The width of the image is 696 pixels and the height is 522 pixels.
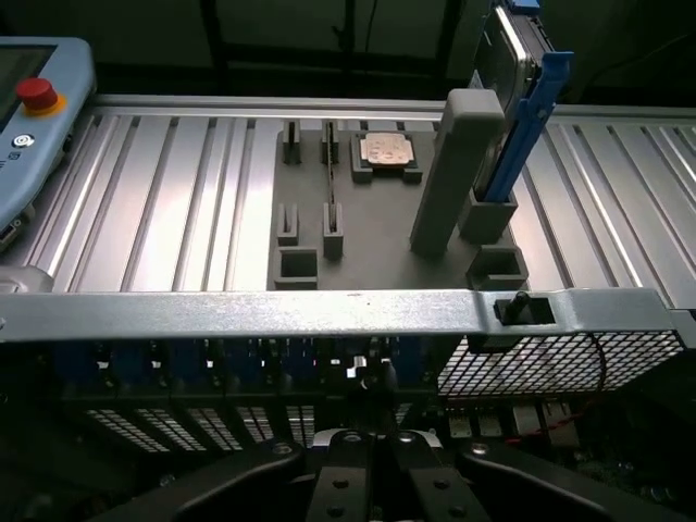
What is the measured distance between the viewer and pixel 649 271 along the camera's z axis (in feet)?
1.21

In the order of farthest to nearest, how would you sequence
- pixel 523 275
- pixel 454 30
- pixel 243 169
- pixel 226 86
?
pixel 226 86, pixel 454 30, pixel 243 169, pixel 523 275

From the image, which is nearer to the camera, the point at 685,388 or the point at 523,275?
the point at 685,388

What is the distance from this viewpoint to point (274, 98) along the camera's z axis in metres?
0.48

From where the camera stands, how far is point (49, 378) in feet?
0.52

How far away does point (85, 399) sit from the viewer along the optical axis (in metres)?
0.16

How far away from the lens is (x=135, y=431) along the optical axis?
196 millimetres

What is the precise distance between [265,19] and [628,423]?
1.08 m

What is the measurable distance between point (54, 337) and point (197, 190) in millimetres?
290

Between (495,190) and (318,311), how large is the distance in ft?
0.81

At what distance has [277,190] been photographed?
395 mm

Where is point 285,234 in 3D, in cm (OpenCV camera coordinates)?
(-4.8, -2.5, 33.5)

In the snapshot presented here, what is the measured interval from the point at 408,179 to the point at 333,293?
0.28m

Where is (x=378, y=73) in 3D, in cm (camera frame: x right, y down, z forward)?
(8.3, -50.2, 111.0)

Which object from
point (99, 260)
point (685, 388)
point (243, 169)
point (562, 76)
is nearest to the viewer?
point (685, 388)

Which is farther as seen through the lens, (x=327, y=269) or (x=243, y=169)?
(x=243, y=169)

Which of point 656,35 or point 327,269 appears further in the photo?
point 656,35

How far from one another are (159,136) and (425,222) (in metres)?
0.29

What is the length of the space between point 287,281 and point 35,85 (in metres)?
0.30

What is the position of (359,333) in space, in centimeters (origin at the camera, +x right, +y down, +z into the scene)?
(0.4, 2.1, 13.4)

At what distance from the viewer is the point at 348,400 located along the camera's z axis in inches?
6.47

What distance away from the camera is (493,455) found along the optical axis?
0.322ft

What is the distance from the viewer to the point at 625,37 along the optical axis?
107.1cm
